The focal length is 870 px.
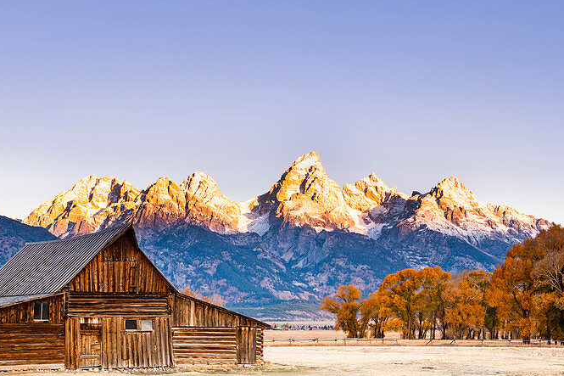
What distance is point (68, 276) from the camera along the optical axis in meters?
48.3

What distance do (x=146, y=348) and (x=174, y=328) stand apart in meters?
2.39

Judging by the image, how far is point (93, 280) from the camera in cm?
4867

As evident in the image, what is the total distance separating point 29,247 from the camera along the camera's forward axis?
60329mm

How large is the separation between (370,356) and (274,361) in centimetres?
951

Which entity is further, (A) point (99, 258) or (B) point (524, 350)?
(B) point (524, 350)

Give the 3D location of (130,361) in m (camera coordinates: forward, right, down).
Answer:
(48.86, -8.50, 9.73)

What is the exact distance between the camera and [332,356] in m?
70.3

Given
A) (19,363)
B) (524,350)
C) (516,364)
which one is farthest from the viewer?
(524,350)

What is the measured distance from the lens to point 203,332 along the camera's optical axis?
5242 centimetres

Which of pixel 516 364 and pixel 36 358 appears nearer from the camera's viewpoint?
pixel 36 358

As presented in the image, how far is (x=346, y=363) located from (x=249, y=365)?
333 inches

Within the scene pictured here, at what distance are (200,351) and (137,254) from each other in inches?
276

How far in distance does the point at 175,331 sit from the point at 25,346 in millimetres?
9221

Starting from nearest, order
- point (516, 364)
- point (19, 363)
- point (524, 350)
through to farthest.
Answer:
point (19, 363) < point (516, 364) < point (524, 350)

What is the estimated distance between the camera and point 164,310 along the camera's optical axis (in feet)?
167

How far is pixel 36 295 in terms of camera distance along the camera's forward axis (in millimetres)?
47828

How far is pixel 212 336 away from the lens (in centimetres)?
5269

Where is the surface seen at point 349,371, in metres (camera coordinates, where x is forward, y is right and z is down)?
(51.02, 3.88, 10.65)

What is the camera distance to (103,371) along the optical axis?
156 feet

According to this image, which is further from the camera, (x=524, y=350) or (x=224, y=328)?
(x=524, y=350)

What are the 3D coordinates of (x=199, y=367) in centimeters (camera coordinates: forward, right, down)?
(5161, -486, 1056)

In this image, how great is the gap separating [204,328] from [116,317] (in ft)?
19.4
